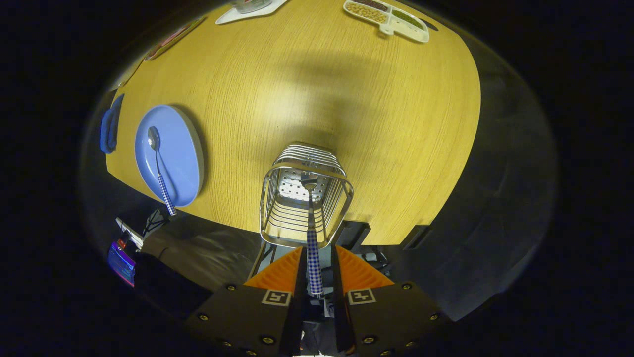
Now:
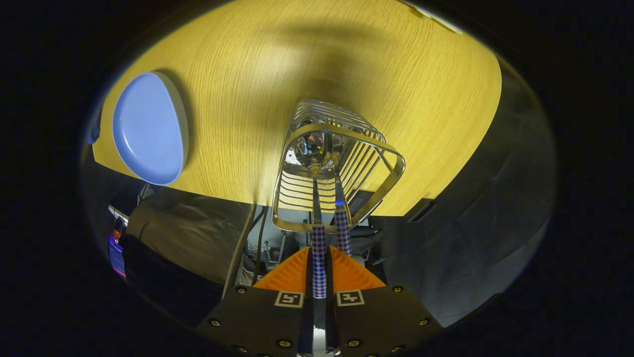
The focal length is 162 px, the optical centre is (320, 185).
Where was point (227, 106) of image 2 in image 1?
[234, 148]
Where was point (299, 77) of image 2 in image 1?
[286, 126]
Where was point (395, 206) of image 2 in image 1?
[388, 234]
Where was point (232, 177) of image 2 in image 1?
[238, 207]
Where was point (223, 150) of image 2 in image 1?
[231, 184]
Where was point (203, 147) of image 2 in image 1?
[215, 180]
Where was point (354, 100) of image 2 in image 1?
[331, 142]
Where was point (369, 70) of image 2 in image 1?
[340, 114]
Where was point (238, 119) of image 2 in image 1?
[243, 159]
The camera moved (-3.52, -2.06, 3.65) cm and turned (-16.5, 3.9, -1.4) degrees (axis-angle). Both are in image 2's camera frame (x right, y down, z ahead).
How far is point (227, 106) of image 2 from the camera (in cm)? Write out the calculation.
In image 1: (234, 148)
Lens distortion: too large to triangulate
Depth ~ 14.7 cm
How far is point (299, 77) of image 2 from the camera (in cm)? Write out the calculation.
In image 1: (286, 126)
Lens distortion: too large to triangulate
Depth ~ 13.4 cm
